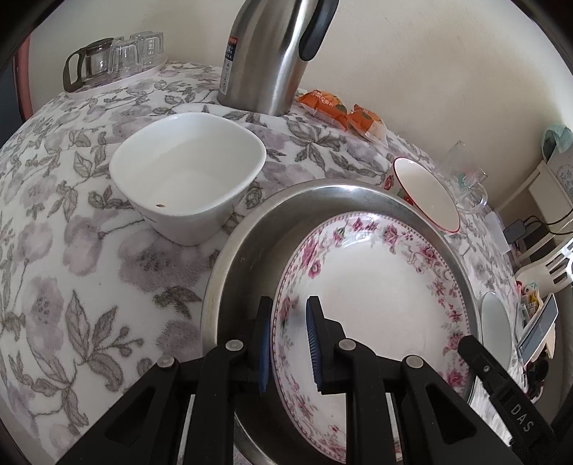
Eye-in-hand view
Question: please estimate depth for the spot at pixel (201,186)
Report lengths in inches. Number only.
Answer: 8

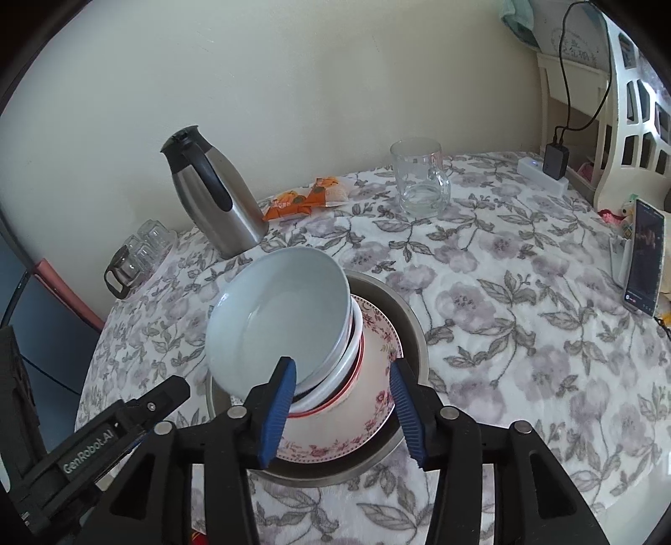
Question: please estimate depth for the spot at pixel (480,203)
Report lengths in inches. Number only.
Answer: 14

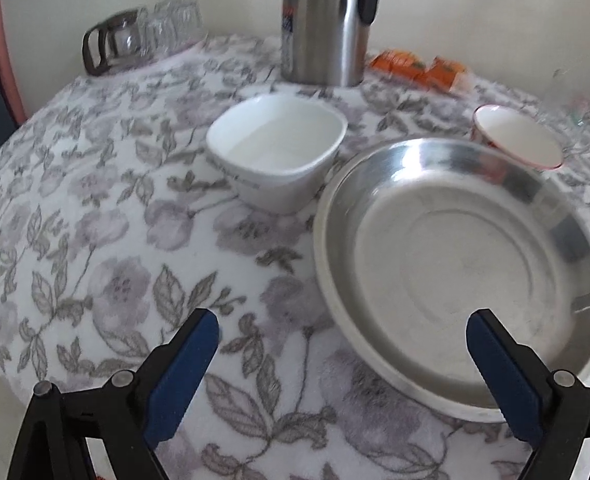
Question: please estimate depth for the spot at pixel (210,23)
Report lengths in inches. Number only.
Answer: 23

